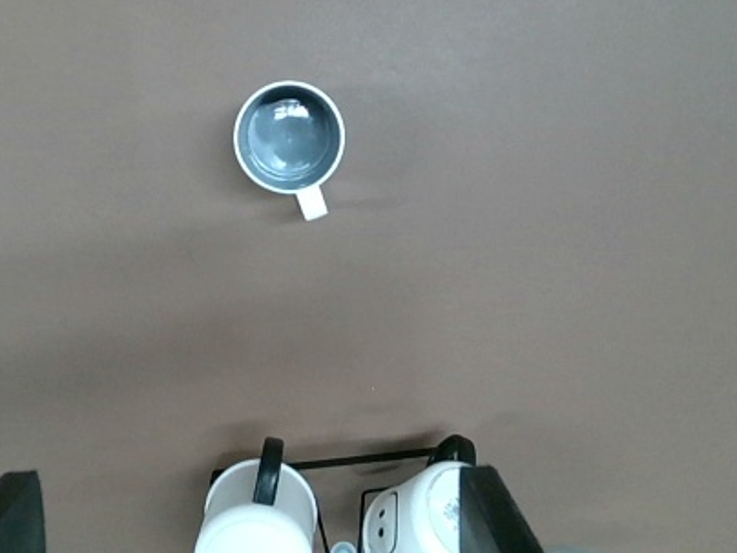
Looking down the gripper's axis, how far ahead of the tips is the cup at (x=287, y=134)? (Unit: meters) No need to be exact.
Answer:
I'd say 0.43 m.
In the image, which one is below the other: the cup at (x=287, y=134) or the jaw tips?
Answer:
In the image, the jaw tips are below the cup at (x=287, y=134).
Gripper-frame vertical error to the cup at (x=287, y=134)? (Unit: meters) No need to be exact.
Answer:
Approximately 0.08 m up.
